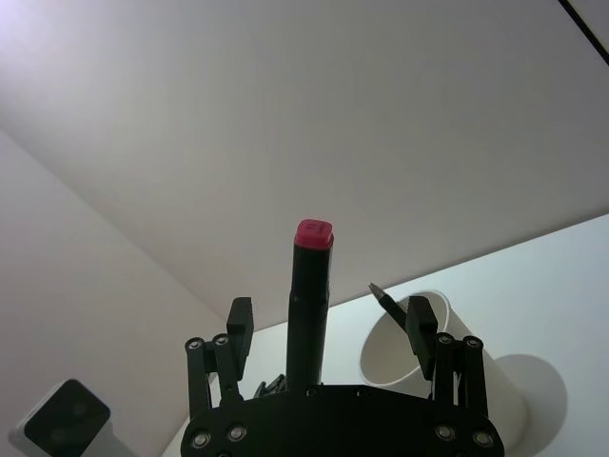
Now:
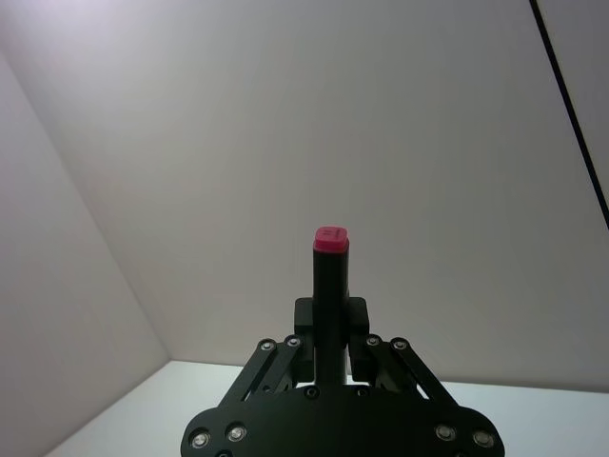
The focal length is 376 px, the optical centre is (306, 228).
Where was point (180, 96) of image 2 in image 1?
[150, 88]
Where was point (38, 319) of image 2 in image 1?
[116, 337]
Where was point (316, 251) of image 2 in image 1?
moved
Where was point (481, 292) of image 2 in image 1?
[488, 156]
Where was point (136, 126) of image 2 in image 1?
[125, 133]
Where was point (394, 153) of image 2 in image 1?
[359, 55]
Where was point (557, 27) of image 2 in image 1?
out of view
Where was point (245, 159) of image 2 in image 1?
[230, 122]
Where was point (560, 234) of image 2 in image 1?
[543, 66]
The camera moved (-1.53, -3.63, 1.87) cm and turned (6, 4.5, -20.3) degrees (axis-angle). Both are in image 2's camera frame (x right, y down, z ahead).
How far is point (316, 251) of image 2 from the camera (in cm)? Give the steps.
Match in image 1: it moved, so can't triangulate
Depth ~ 15.0 cm
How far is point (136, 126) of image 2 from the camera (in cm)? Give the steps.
Match in image 1: (125, 133)
Lens distortion: small
Without the rotation = (125, 133) rotated by (-6, -4.5, 20.3) degrees = (132, 108)
Disparity in y = 108 - 126 = -18 px
Pixels from centre = 108 - 228 = -120 px
Depth = (focal length * move down - pixels from centre * move ahead) / disparity = (376 * (-3.63) - (-120) * 1.87) / (-18) = (-1364.88 - (-224.4)) / (-18) = -1140.48 / (-18) = 63.4 cm
